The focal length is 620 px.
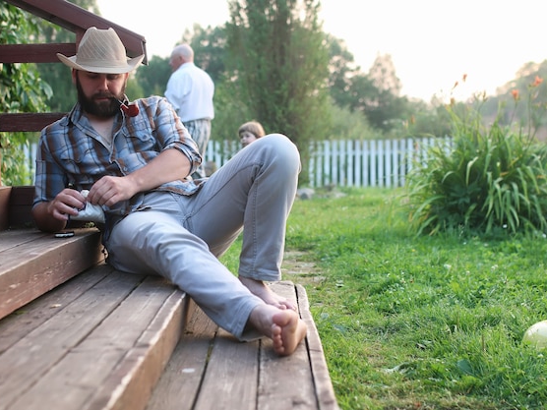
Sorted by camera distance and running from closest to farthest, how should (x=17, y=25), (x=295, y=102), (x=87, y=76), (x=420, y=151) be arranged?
1. (x=87, y=76)
2. (x=17, y=25)
3. (x=420, y=151)
4. (x=295, y=102)

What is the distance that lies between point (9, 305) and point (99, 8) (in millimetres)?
25607

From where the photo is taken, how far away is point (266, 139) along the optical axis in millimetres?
2154

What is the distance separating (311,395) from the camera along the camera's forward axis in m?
1.49

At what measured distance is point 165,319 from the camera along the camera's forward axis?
1.68 m

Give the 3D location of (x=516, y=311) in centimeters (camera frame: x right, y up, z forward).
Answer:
(102, -45, 261)

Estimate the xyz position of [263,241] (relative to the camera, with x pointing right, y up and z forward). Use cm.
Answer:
(-4, -13, 213)

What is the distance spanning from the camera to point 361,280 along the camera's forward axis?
11.5 feet

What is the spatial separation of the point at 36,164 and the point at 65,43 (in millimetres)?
857

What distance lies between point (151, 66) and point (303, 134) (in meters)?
25.9

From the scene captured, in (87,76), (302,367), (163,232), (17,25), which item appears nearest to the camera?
(302,367)

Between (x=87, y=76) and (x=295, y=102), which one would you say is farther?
(x=295, y=102)

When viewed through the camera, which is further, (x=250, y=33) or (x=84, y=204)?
(x=250, y=33)

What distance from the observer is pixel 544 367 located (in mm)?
1959

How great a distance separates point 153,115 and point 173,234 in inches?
31.7

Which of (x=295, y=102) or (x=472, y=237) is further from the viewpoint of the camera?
(x=295, y=102)

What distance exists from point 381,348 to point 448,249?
2.21m

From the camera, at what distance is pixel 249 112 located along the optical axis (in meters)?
12.4

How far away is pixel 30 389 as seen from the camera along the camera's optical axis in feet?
3.93

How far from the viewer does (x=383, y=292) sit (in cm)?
320

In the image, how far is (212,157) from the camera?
544 inches

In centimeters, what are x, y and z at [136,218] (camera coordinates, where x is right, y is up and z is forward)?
(-50, -5, 222)

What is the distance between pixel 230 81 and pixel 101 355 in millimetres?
11852
